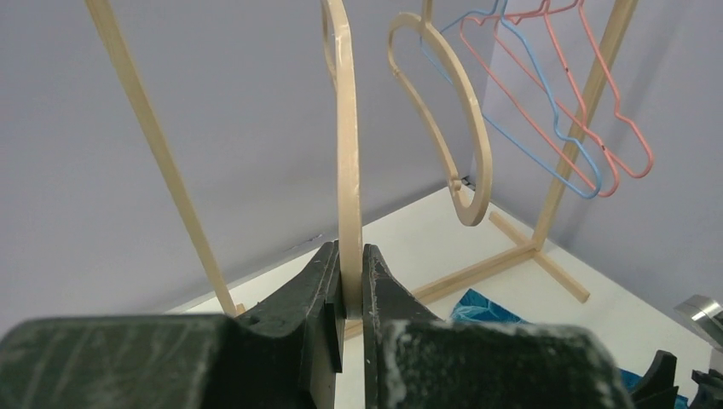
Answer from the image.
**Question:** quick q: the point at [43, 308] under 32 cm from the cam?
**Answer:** no

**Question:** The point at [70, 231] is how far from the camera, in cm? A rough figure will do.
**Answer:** 55 cm

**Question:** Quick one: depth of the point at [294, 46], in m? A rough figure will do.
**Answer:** 0.59 m

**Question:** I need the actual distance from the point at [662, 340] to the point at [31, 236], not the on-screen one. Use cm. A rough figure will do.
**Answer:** 102 cm

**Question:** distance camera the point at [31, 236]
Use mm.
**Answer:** 525 mm

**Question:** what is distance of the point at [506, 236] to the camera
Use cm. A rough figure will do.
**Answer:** 84 cm

